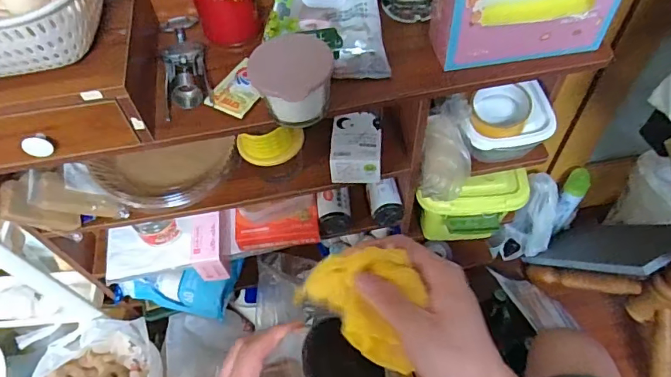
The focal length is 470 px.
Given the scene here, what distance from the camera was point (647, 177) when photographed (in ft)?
3.817

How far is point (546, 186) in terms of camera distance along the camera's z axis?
3.622 feet

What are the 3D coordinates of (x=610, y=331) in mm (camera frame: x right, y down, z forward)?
(688, 356, 1166)

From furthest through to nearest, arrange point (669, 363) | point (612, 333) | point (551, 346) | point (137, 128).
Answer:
1. point (612, 333)
2. point (669, 363)
3. point (551, 346)
4. point (137, 128)

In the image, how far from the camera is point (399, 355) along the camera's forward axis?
0.345 m

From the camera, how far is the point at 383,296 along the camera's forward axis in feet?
1.121

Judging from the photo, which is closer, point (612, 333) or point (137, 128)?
point (137, 128)

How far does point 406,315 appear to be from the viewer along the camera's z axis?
0.337 meters

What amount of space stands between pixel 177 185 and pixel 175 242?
154 mm

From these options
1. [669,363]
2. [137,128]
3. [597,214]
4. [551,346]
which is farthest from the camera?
[597,214]

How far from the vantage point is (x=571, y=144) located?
1148 mm

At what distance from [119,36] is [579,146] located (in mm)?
1039

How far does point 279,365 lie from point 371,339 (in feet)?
0.243

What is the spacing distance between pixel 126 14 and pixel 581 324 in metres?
1.219

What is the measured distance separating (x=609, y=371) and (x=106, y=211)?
73.9 centimetres

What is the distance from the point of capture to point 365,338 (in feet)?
1.112

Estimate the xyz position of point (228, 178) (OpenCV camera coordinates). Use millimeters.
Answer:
(-160, -14, 695)

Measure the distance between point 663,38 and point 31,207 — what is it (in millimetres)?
1108

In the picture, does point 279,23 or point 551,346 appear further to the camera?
point 551,346

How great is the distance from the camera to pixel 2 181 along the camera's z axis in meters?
0.603

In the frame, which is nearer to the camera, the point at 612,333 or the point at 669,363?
the point at 669,363

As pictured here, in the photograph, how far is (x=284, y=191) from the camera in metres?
0.743

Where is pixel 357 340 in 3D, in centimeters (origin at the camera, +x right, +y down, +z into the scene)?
(1.6, 11.0, 33.8)
